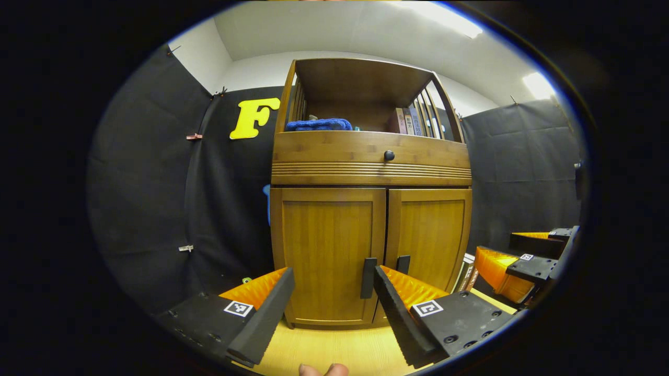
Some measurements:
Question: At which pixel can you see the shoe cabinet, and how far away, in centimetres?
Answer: (371, 209), 39.2 cm

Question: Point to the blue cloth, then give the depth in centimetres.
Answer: (318, 125), 45.9 cm

